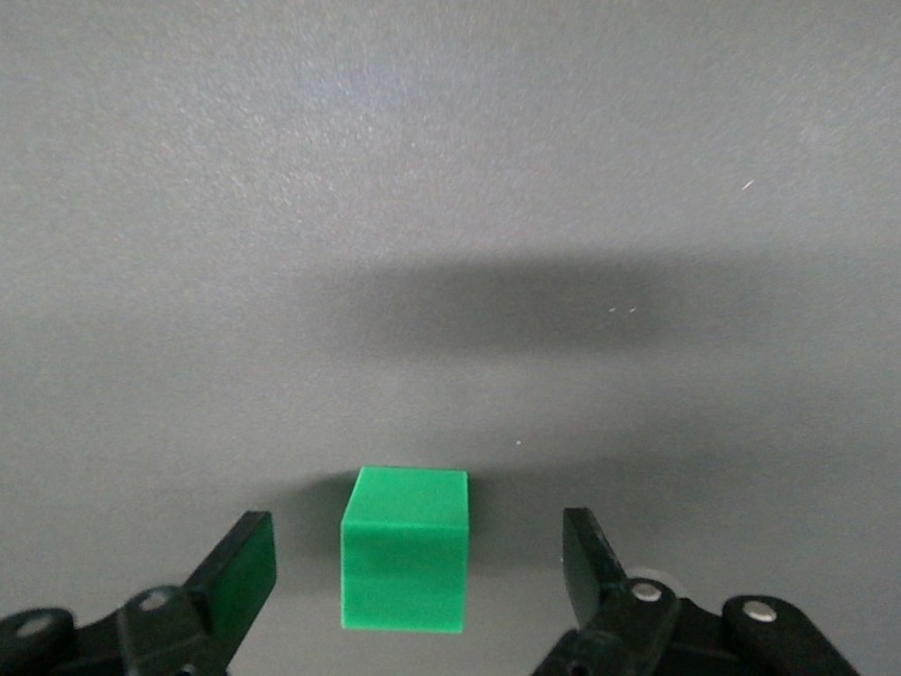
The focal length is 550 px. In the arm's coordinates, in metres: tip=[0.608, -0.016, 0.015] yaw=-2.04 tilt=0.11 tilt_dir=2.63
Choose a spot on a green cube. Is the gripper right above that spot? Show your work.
Green cube: at (404, 551)
Going straight down, the gripper lands at: (420, 550)
Offset right in the picture ≈ -0.003 m
Offset up in the picture ≈ 0.006 m
Picture right, in the arm's axes = (cos(yaw), sin(yaw)) = (cos(-2.04), sin(-2.04)) = (-0.452, -0.892)
Picture up, in the arm's axes = (-sin(yaw), cos(yaw)) = (0.892, -0.452)
Move = offset right × picture right + offset up × picture up = -0.003 × (-0.452, -0.892) + 0.006 × (0.892, -0.452) = (0.007, 0.000) m
New position = tip + move = (0.608, -0.016) + (0.007, 0.000) = (0.615, -0.016) m
Length of the move = √(0.007² + 0.000²) = 0.007 m
Lined up (within 0.02 m)? 0.007 < 0.02, so yes
